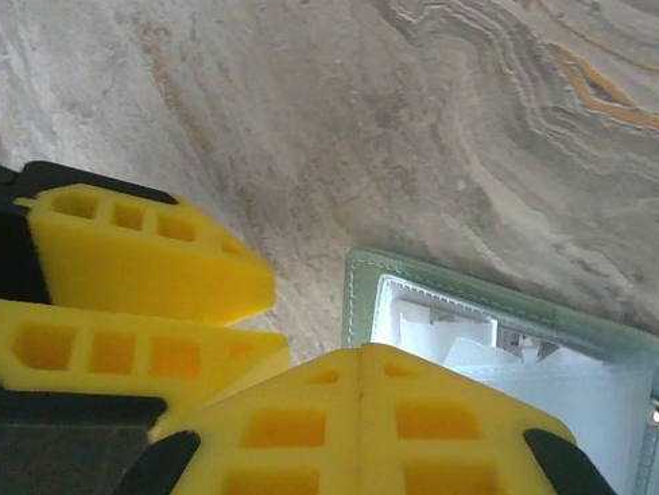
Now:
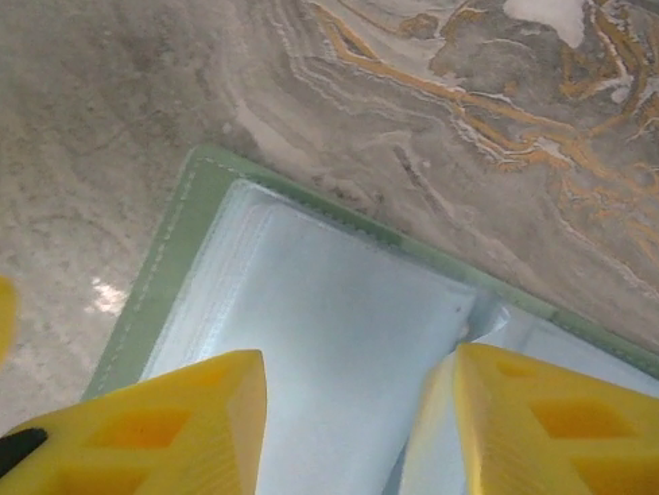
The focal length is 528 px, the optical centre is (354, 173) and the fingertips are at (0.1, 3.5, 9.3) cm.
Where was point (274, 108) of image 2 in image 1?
[509, 165]
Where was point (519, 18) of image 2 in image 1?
out of view
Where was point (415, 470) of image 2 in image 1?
out of view
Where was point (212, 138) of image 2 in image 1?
[446, 194]
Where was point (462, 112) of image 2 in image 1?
out of view
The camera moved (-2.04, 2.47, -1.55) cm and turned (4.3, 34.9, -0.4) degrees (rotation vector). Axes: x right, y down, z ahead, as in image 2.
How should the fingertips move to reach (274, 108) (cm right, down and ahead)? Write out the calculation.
Match in image 1: (509, 165)
Lens distortion: small
Without the rotation = (509, 165) rotated by (-4.3, -34.9, 0.4) degrees = (177, 206)
Shift in y = 206 − 108 = 98 px
Pixels from centre = 206 − 173 = 33 px
Depth = (focal length × move down − pixels from centre × move ahead) / shift = (528 × 2.47 − 33 × (-1.55)) / 98 = (1304.16 − (-51.15)) / 98 = 1355.31 / 98 = 13.8 cm
Right of the camera = (x − centre x) × depth / focal length = (274 − 354) × 13.8 / 528 = -2.1 cm
Down from the camera = (y − centre y) × depth / focal length = (108 − 173) × 13.8 / 528 = -1.7 cm
Offset = (right, down, depth) − fingertips = (-2.1, -1.7, 13.8) − (0.1, 3.5, 9.3) = (-2.2, -5.2, 4.5) cm
Would closing now pinch that exact spot? no
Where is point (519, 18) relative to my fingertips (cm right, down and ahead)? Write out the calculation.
Match in image 1: out of view, so can't triangulate
Depth by eye ≈ 13.4 cm
Right of the camera = (x − centre x) × depth / focal length = (519 − 354) × 13.4 / 528 = 4.2 cm
Down from the camera = (y − centre y) × depth / focal length = (18 − 173) × 13.4 / 528 = -3.9 cm
Offset = (right, down, depth) − fingertips = (4.2, -3.9, 13.4) − (0.1, 3.5, 9.3) = (4.1, -7.4, 4.1) cm
Would closing now pinch that exact spot? no
